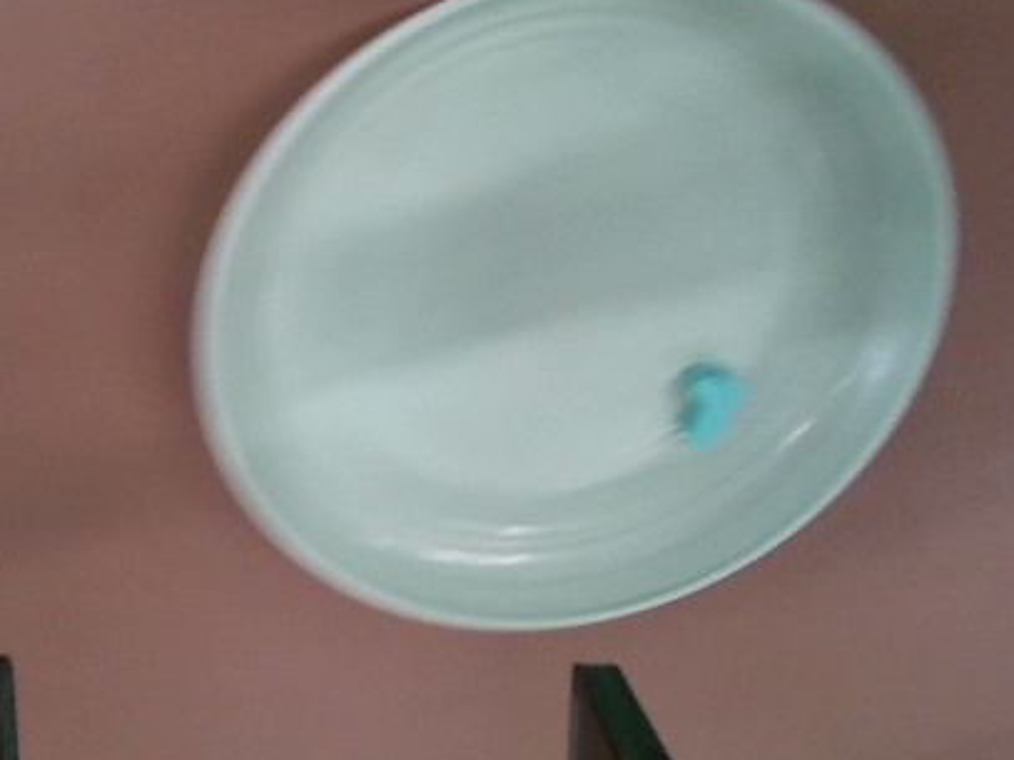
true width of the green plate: 19.7 cm
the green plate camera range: 25.0 cm
